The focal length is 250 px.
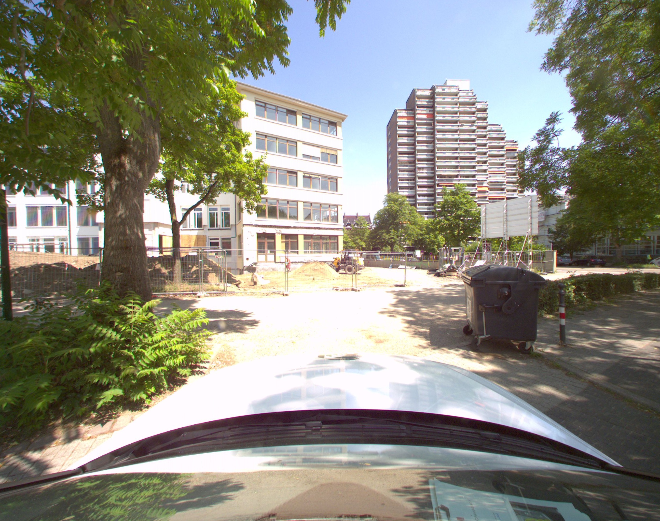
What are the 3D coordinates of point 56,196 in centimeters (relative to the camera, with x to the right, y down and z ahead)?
(-247, -55, 219)

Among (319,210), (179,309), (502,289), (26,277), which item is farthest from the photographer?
(319,210)

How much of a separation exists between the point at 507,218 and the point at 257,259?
87.2ft

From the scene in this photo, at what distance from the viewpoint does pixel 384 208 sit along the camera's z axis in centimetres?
4131

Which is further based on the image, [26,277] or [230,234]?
[230,234]

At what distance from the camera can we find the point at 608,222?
9.77 meters

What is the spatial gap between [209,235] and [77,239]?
17834 millimetres

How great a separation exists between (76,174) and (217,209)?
34644 millimetres

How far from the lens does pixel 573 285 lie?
7299 millimetres

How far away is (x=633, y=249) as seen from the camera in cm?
3786

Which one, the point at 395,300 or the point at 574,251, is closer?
the point at 395,300

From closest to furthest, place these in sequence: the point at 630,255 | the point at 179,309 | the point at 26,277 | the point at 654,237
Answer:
the point at 179,309
the point at 26,277
the point at 654,237
the point at 630,255

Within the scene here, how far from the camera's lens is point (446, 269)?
811 inches

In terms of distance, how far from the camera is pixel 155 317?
107 inches

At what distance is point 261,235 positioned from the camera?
3505cm

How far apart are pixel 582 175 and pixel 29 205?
54741 mm

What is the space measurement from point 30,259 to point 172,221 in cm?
1867

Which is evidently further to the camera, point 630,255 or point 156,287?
point 630,255

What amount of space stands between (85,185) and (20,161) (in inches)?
20.1

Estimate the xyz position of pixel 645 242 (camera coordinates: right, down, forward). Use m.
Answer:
(48.59, -2.64, 38.64)

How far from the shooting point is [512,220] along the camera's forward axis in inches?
923

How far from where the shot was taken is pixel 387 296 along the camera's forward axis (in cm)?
1050

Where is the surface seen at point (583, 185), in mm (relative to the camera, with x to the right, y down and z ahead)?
(7114, -2090, 7055)
